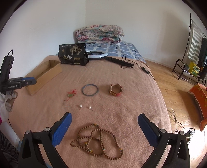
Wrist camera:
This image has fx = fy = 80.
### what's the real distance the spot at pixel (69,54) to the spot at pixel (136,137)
Roughly 0.596 meters

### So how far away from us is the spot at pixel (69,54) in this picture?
Roughly 0.483 meters

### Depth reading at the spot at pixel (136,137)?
Roughly 0.203 meters

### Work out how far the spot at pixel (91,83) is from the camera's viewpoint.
Roughly 0.372 meters

